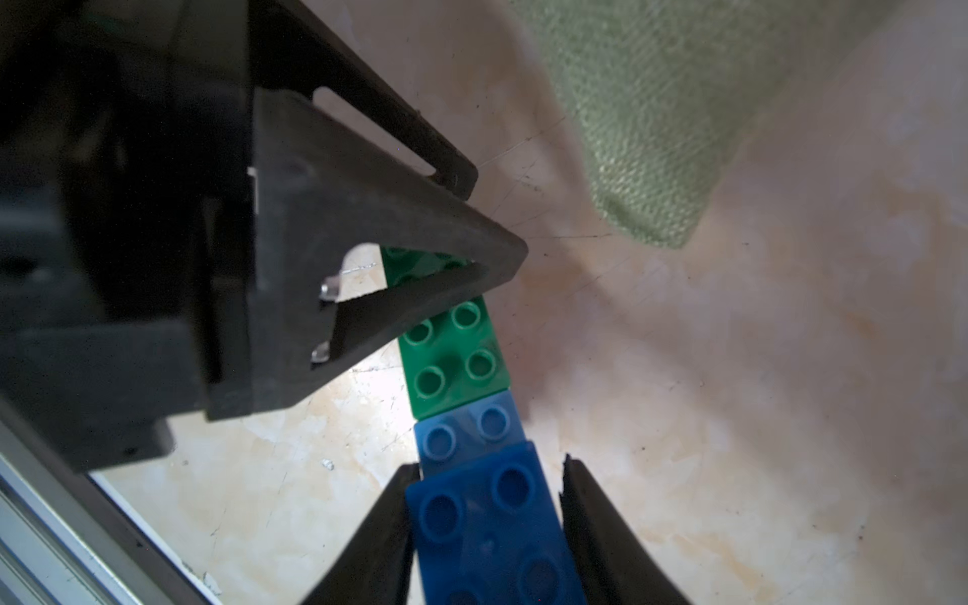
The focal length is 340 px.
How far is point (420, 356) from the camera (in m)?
0.11
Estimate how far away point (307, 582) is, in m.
0.20
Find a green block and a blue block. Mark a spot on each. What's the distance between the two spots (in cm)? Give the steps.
Green block: pixel (455, 370), depth ≈ 10.8 cm
Blue block: pixel (489, 536), depth ≈ 7.9 cm
Offset across the image ≈ 3.2 cm
Depth offset = 10.8 − 7.9 = 2.9 cm
Distance = √(offset across the image² + depth offset²) = √(3.2² + 2.9²) = 4.3 cm
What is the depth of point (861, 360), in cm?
17.0
